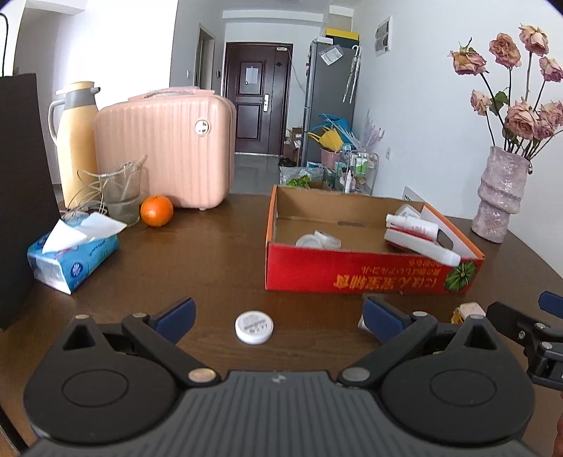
Figure out whether the tissue pack at <72, 251> or the surface at <119, 64> is nearer the camera.

The tissue pack at <72, 251>.

Which one is farther, camera-wise: the yellow thermos at <76, 141> or the red cardboard box at <352, 272>?

The yellow thermos.

Give me the range from the camera to the pink case at <169, 151>.

0.461 meters.

the camera and the surface at <241, 51> more than 2.1 meters apart? (yes/no)

Yes.

Quick one: depth of the round white lid-like jar at <254, 326>?

0.268 meters.

From this vantage point, how far off is the surface at <215, 12>?

2.875 meters.

From this vantage point, how far off is the surface at <406, 232>?

0.417 meters.

